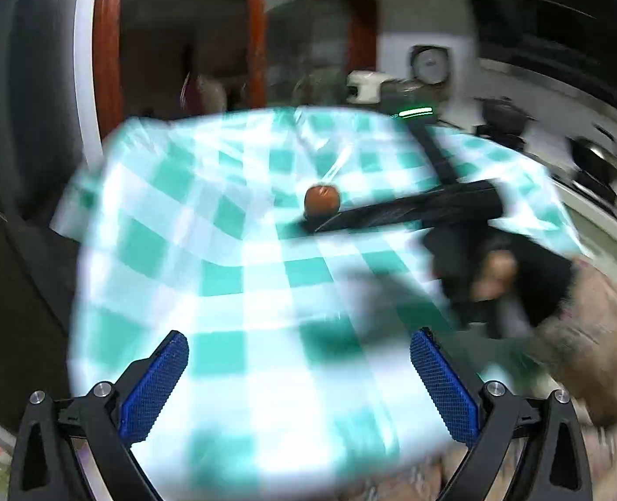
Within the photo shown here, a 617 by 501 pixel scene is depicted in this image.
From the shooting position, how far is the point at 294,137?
589 mm

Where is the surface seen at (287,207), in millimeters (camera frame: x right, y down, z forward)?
(-40, -80, 499)

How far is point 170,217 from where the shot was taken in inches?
12.46

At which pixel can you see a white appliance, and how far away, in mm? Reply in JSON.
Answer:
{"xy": [367, 85], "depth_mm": 1184}

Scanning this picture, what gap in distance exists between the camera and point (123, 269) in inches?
9.50

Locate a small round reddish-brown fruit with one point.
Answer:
(322, 199)

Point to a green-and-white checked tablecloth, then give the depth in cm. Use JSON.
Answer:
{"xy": [229, 238], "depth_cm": 39.9}

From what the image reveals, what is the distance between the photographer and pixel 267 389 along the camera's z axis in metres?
0.210

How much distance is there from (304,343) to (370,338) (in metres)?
0.066

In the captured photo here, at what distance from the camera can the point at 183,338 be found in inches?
4.15

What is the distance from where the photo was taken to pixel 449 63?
989 mm

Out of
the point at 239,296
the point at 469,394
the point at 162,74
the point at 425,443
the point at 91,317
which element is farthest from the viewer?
the point at 162,74

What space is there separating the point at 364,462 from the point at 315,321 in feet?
0.504

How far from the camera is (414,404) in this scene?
19.7 cm

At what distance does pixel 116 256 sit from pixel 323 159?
1.626 ft

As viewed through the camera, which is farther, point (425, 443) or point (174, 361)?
point (425, 443)

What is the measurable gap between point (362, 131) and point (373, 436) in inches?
25.31

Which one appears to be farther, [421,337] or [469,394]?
[421,337]

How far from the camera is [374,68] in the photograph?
1435 mm

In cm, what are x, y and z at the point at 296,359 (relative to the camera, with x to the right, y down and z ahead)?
(-1.1, 10.2, 23.7)
